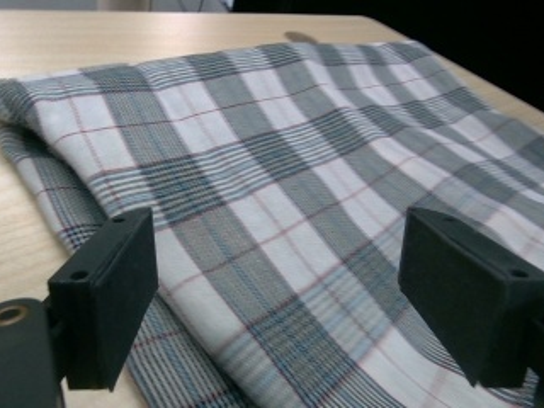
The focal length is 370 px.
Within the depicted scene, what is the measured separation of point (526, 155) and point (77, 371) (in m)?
0.453

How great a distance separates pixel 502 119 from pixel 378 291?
31.7 cm

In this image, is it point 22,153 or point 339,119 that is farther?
point 339,119

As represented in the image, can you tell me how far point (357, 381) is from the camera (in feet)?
0.550

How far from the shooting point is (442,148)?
344mm

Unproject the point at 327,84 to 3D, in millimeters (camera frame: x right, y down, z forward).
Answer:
(50, -111, 344)

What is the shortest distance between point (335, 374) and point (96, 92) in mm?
203

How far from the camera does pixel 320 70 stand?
35.2 centimetres

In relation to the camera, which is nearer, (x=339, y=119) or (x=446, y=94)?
(x=339, y=119)

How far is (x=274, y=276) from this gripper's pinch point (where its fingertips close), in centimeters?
8.5

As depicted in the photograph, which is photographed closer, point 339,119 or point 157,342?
point 157,342

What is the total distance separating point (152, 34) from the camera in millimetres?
376

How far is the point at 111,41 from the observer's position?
33.7cm

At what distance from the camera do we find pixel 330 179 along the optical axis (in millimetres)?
265

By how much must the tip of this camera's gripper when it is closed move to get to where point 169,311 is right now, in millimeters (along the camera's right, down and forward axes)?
(-49, 41, 48)

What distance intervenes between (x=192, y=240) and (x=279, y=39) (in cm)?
36.3

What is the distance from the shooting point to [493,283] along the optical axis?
7.1 cm

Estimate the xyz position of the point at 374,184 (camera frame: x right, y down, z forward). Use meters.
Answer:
(0.074, -0.014, 0.271)

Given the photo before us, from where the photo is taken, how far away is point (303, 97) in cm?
31.4

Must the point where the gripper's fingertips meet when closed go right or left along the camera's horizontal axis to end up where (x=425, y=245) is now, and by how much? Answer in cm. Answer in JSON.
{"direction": "right", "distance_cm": 3.5}

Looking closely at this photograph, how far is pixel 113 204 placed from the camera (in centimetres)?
18.2

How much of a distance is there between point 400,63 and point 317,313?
1.228 ft

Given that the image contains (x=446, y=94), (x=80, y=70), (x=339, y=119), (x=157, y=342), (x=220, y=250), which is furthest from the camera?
(x=446, y=94)

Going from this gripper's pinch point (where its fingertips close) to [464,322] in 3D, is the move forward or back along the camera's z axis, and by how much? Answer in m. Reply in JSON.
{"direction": "back", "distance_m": 0.036}

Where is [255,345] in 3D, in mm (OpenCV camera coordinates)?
(-7, 63, 162)

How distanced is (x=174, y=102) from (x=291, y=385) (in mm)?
183

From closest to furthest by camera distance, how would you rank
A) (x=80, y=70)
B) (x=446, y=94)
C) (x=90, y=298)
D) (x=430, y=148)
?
(x=90, y=298)
(x=80, y=70)
(x=430, y=148)
(x=446, y=94)
